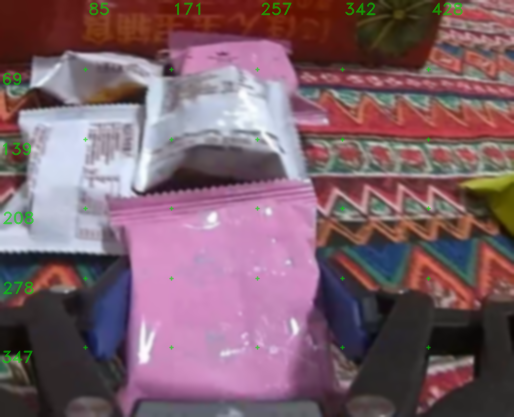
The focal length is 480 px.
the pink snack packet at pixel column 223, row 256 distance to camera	14 centimetres
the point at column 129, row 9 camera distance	25 centimetres
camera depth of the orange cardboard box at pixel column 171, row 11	26 centimetres
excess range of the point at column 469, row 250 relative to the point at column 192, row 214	5 centimetres
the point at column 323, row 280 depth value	14 centimetres
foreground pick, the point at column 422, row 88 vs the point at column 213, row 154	the point at column 213, row 154
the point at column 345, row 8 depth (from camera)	28 centimetres
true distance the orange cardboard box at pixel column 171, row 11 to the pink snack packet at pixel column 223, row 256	18 centimetres
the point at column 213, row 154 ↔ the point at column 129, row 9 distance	13 centimetres
